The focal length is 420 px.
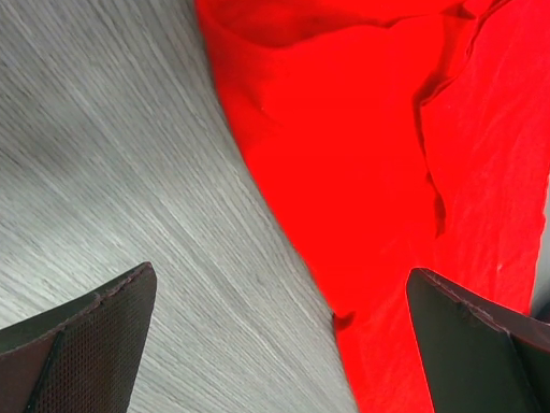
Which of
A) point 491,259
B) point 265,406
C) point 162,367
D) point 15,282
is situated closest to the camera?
point 15,282

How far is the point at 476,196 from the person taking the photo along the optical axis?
1.268 feet

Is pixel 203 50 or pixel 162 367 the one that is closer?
pixel 203 50

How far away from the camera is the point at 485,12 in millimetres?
286

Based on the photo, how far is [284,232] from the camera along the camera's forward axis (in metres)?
0.259

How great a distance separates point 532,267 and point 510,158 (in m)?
0.257

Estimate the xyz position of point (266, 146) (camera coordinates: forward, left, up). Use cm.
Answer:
(21.9, 0.4, 3.0)

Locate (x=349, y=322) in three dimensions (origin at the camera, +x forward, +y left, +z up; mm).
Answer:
(333, -60, -93)

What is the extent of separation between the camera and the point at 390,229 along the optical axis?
31.7 centimetres

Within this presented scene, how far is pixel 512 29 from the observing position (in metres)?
0.312

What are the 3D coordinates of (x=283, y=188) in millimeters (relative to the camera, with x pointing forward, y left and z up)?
(237, -5, 10)

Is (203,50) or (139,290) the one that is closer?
(139,290)

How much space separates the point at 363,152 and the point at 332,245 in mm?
65

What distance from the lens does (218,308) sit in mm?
250

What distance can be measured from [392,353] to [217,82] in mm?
323

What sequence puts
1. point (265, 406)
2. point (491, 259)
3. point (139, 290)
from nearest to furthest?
point (139, 290) → point (265, 406) → point (491, 259)

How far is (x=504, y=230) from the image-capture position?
464 mm

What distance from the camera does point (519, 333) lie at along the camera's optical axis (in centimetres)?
8.2

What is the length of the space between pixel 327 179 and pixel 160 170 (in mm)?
102

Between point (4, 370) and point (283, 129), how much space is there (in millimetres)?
169

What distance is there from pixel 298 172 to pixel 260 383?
0.534 feet

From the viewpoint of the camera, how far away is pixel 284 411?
0.336 metres

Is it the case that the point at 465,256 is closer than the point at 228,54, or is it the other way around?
the point at 228,54
